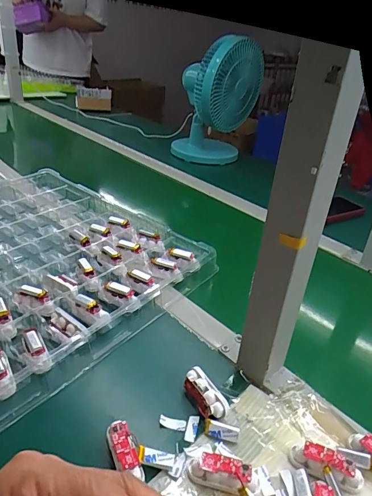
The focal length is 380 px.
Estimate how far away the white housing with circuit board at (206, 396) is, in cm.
39.7
